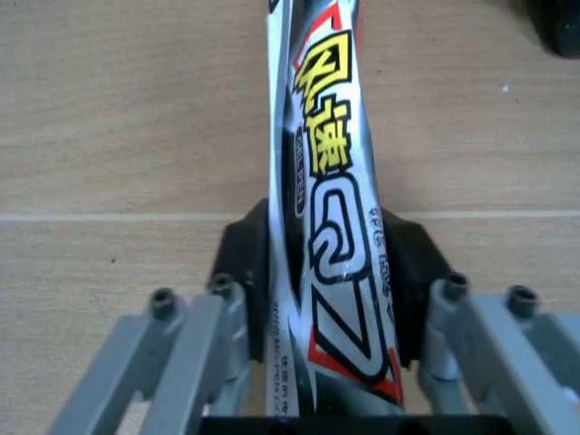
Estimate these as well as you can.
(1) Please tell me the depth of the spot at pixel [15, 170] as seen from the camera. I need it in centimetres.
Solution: The estimated depth of the spot at pixel [15, 170] from the camera is 14.9 centimeters.
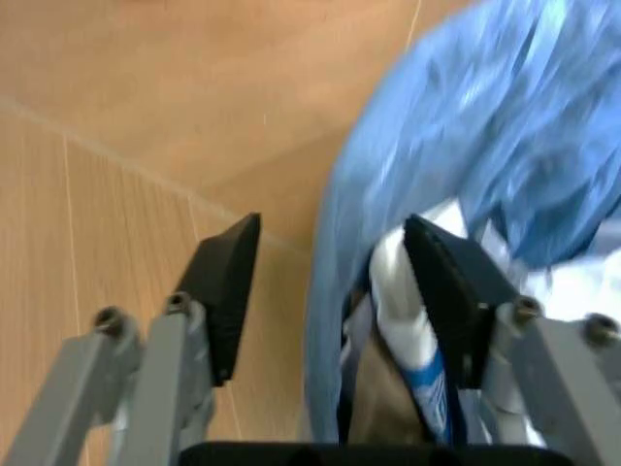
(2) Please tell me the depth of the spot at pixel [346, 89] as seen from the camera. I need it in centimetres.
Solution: The estimated depth of the spot at pixel [346, 89] from the camera is 43.8 centimeters.
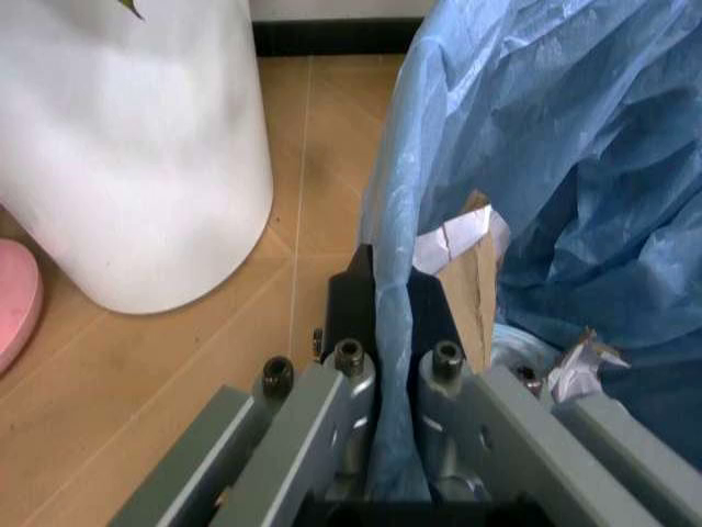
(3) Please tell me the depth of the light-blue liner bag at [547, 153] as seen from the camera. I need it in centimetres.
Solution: The estimated depth of the light-blue liner bag at [547, 153] from the camera is 18.2 centimeters.
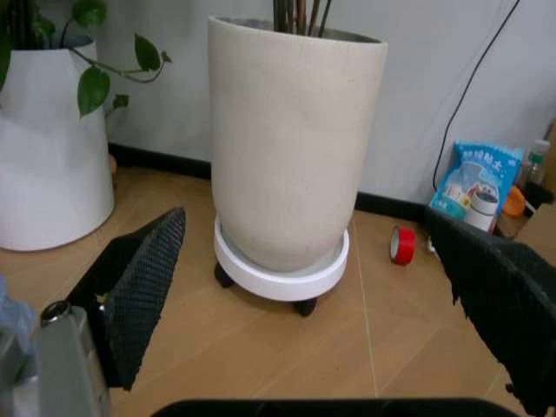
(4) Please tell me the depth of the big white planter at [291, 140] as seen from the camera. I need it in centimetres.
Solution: The estimated depth of the big white planter at [291, 140] from the camera is 54.1 centimeters.
